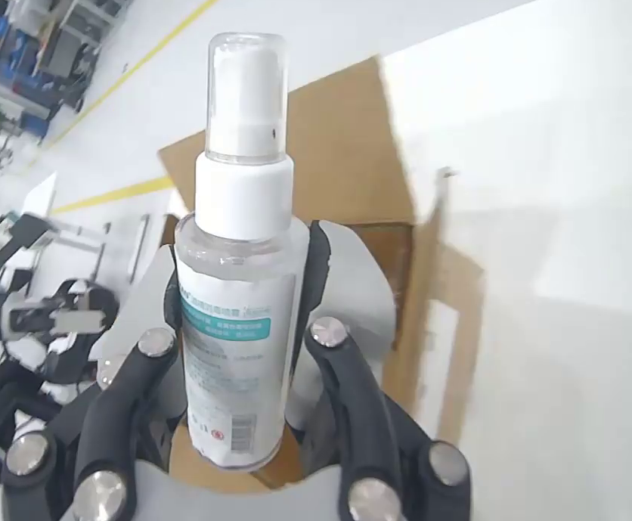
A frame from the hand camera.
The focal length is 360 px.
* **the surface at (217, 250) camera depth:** 9.3 centimeters
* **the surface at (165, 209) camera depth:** 214.7 centimeters
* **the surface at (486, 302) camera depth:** 39.8 centimeters
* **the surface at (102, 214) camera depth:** 280.5 centimeters
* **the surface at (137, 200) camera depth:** 243.6 centimeters
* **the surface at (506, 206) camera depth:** 40.7 centimeters
